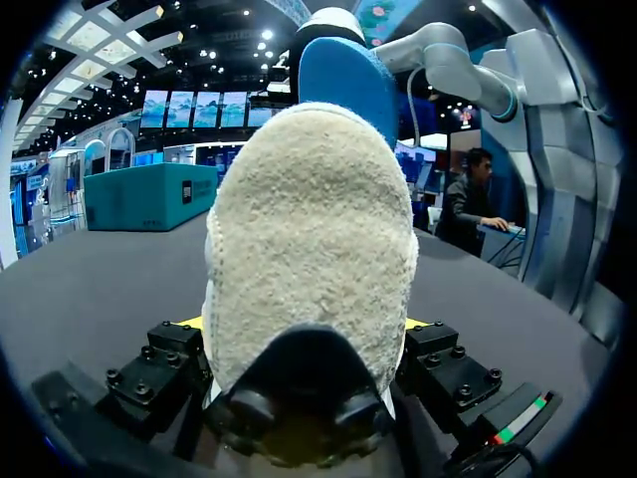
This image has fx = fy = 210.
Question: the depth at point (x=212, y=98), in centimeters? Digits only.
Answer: 401.6

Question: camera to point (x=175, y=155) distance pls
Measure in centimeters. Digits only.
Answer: 424.7

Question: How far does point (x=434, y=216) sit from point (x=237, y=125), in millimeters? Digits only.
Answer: 4817

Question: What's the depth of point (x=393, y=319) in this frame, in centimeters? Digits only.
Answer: 5.3

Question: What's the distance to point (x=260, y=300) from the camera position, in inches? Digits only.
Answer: 2.0

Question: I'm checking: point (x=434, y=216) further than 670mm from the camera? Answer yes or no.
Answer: Yes

